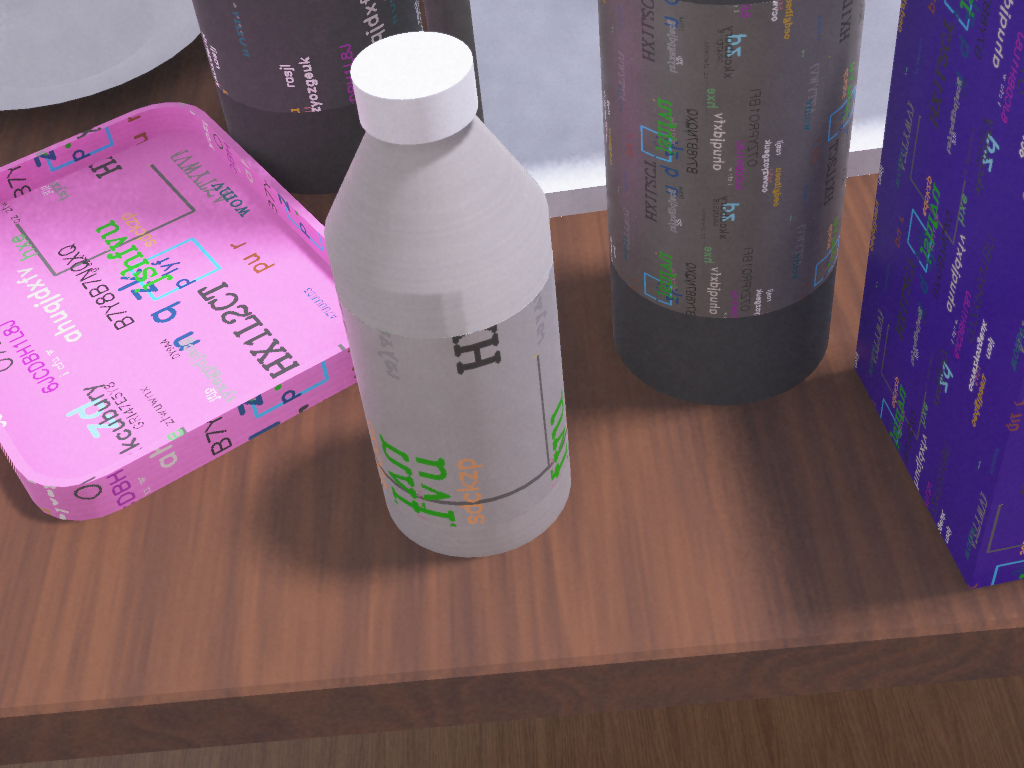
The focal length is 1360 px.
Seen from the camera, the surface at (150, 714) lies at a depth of 40.1 cm.
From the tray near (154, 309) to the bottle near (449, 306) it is 20.4 cm.
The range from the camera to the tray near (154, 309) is 51.5 cm.
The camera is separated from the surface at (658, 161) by 39.7 cm.
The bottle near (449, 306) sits 34.9 cm from the camera.
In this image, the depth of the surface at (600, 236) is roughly 52.7 cm.
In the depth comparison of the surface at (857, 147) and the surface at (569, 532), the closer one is the surface at (569, 532).
